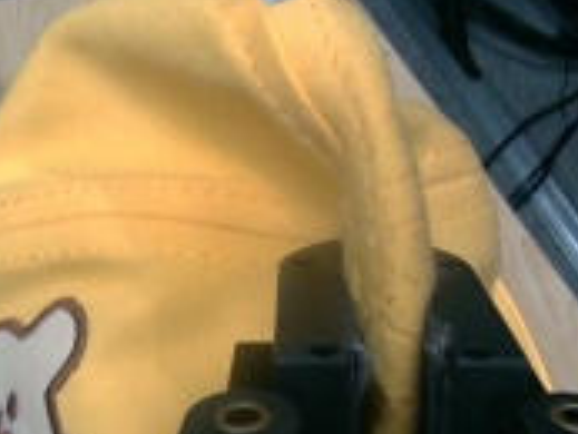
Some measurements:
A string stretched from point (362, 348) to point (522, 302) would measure 43.0 cm.
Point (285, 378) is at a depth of 7.7 cm.
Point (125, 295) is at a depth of 12.6 cm.
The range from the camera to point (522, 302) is 48.6 cm.
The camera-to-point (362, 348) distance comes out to 8.5 cm.
